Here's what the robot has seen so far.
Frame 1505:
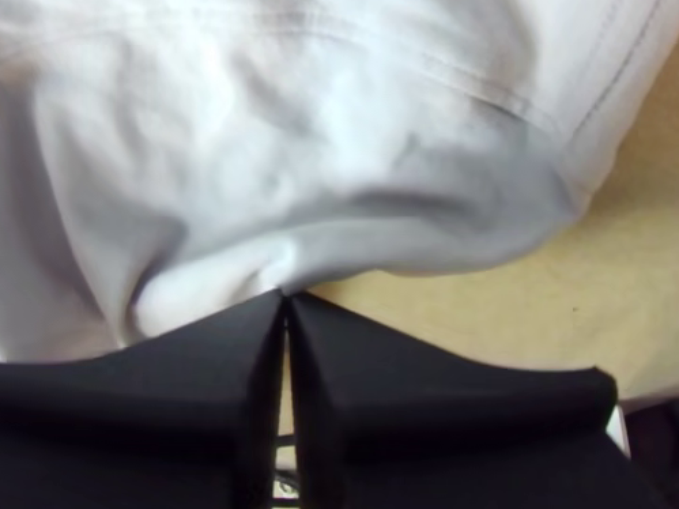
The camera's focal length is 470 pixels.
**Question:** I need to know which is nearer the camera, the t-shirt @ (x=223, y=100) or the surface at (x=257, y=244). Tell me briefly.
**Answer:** Closer: the t-shirt @ (x=223, y=100)

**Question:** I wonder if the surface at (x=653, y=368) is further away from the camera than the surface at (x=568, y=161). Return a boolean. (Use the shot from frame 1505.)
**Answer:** true

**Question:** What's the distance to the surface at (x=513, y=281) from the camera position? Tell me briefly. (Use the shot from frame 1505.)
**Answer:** Looks like 13.0 centimeters.

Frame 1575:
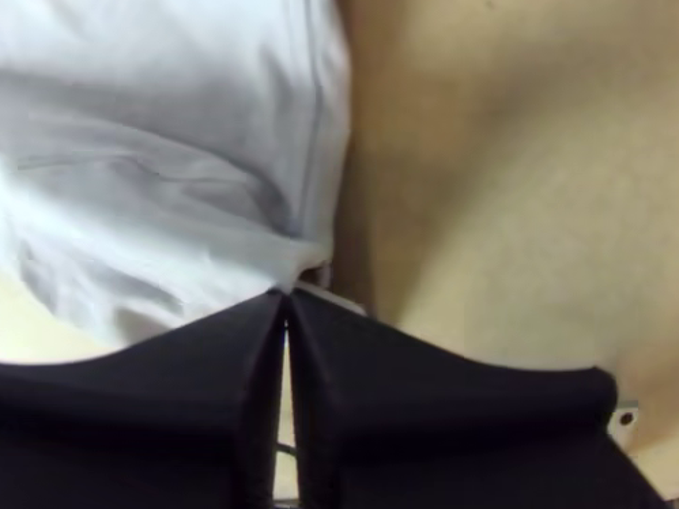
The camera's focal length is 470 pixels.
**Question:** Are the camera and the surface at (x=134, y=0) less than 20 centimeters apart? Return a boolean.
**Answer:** true

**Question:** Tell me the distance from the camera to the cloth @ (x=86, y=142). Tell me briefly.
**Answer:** Its depth is about 17.4 centimeters.

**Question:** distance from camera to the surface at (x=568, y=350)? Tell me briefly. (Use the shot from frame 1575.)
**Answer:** I'd estimate 19.1 centimeters.

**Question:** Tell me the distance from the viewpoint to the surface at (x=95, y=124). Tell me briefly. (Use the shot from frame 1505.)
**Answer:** Maybe 11.3 centimeters.

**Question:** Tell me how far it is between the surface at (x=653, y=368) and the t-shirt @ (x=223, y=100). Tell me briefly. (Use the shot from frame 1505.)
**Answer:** Roughly 17.3 centimeters in a straight line.

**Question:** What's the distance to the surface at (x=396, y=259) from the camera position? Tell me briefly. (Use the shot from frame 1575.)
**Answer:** About 18.6 centimeters from the camera.

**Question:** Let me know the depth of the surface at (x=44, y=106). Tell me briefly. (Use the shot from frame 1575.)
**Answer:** Its depth is about 17.1 centimeters.

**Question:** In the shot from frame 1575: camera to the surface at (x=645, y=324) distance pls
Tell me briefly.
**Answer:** It's about 17.9 centimeters away.

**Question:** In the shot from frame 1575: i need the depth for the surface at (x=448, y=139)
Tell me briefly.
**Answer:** Around 16.0 centimeters.

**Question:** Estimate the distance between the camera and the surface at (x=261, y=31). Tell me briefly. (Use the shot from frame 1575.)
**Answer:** 14.9 centimeters or so.

